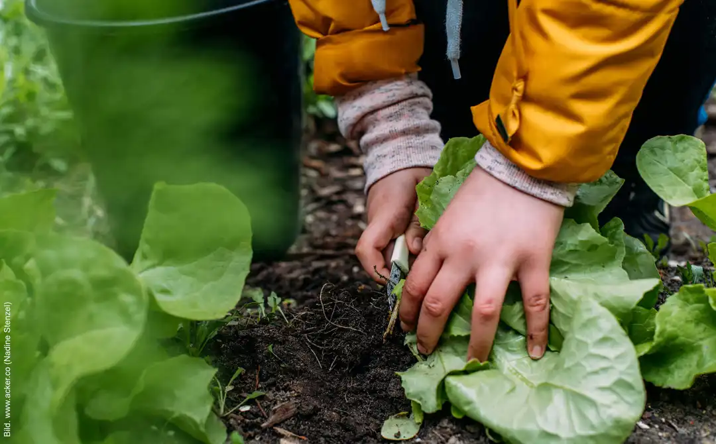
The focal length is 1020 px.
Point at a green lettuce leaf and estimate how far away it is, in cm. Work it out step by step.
Location: (83, 307)
Edge pixels: (78, 238), (89, 373)
Span in pixels = √((89 - 78)² + (373 - 238)²) = 135 px
True span ≈ 8.5 cm
Depth = focal length × true span / span in pixels = 1020 × 8.5 / 135 = 64.2 cm
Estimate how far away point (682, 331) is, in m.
0.73
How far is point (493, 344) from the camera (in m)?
0.75
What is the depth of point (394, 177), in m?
0.93
